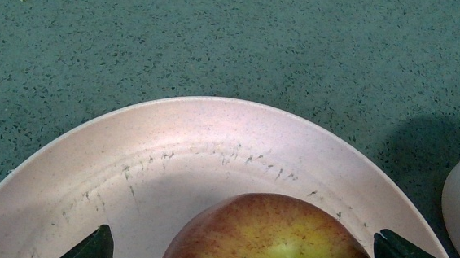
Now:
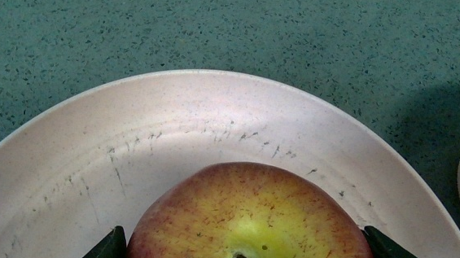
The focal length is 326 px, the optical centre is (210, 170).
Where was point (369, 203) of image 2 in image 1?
[364, 224]
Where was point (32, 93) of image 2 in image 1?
[49, 110]
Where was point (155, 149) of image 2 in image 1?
[167, 168]
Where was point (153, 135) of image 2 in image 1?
[166, 155]
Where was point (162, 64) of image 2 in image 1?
[173, 88]
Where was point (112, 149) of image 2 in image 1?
[127, 167]
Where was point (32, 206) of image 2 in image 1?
[51, 220]
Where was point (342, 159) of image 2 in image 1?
[340, 183]
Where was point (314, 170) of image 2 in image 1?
[314, 192]
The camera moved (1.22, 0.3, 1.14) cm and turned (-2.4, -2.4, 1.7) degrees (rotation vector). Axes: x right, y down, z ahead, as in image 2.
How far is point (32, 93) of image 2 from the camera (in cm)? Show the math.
In image 1: (49, 110)
Lens distortion: small
Corrected for the turn = (49, 110) rotated by (2.4, 2.4, -1.7) degrees = (63, 102)
Parallax in x = 63 - 32 = 31 px
Pixels from centre = 63 - 210 = -147 px
Depth = (focal length × move right - pixels from centre × move ahead) / parallax = (326 × 1.22 - (-147) × 1.14) / 31 = (397.72 - (-167.58)) / 31 = 565.3 / 31 = 18.2 cm
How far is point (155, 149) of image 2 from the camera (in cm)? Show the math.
In image 1: (167, 168)
Lens distortion: small
Corrected for the turn = (167, 168) rotated by (2.4, 2.4, -1.7) degrees = (181, 155)
Parallax in x = 181 - 155 = 26 px
Pixels from centre = 181 - 210 = -29 px
Depth = (focal length × move right - pixels from centre × move ahead) / parallax = (326 × 1.22 - (-29) × 1.14) / 26 = (397.72 - (-33.06)) / 26 = 430.78 / 26 = 16.6 cm
